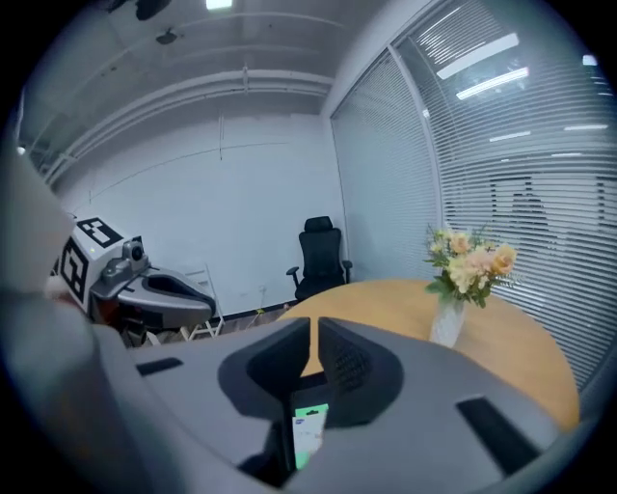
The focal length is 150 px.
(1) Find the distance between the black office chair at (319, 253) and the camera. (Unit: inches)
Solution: 65.6 inches.
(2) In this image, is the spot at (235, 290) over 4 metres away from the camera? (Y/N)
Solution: N.
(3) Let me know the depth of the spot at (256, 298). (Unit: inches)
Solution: 66.7 inches.
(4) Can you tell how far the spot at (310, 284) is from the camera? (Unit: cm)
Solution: 151.7 centimetres.
